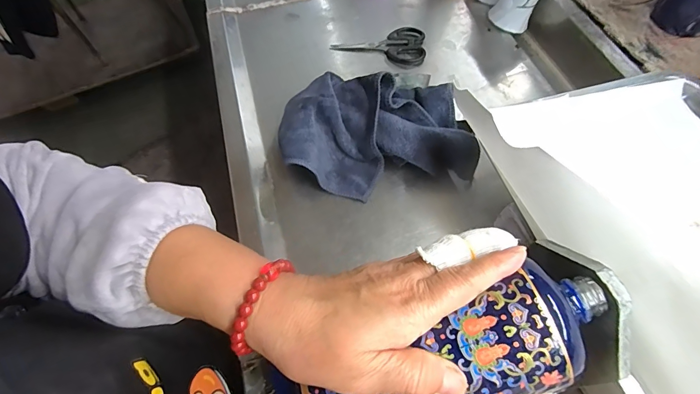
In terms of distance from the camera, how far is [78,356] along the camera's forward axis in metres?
0.198

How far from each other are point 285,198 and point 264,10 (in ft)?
1.185

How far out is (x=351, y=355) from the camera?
0.179 meters

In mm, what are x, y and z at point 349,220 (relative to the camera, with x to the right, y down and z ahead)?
(-1, 25, 391)

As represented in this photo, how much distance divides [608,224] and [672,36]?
421 mm

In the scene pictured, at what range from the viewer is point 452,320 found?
0.207 metres

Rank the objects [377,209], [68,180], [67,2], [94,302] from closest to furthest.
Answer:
[94,302] < [68,180] < [377,209] < [67,2]

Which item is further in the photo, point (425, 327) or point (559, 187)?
point (559, 187)

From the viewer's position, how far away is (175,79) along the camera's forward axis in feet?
4.787

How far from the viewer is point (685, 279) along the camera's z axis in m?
0.207

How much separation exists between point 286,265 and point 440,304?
96mm

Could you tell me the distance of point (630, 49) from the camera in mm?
463

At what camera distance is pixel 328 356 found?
0.588 ft

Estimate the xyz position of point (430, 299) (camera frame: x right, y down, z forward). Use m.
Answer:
(0.042, 0.054, 0.194)

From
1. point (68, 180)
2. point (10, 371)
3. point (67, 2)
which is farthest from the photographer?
point (67, 2)

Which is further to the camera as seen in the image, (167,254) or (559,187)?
(559,187)

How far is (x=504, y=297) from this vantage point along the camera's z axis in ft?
0.678

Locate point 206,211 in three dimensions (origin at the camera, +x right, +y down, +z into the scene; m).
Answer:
(-0.106, 0.011, 0.271)

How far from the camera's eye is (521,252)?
21.6cm

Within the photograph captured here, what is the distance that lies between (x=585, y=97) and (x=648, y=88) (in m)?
0.071

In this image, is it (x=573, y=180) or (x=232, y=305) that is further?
(x=573, y=180)

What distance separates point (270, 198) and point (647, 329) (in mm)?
341

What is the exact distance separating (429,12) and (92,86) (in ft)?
4.590
